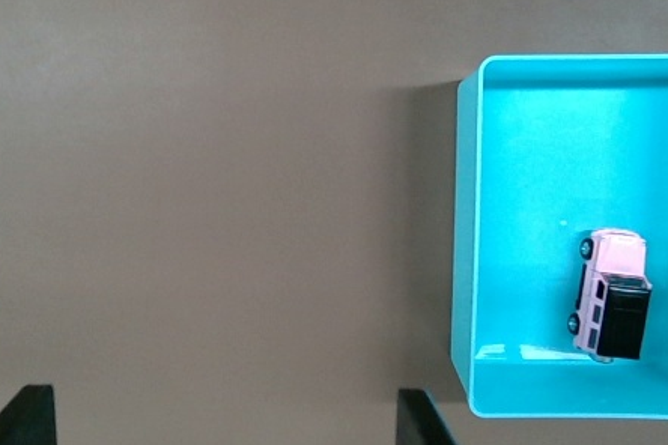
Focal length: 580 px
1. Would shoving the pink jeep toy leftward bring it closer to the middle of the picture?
yes
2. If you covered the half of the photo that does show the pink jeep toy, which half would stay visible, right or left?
left
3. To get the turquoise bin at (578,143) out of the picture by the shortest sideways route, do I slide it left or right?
right
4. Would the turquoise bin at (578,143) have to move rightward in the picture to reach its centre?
no
